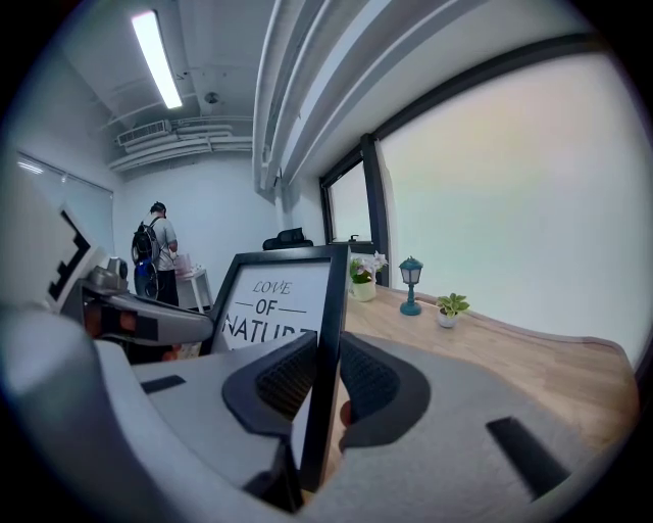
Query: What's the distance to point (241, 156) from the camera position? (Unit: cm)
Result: 227.0 cm.
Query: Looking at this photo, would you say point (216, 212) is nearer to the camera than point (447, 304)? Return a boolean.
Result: False
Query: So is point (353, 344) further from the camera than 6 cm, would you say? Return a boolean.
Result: True
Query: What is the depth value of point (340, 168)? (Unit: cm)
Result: 143.7 cm.
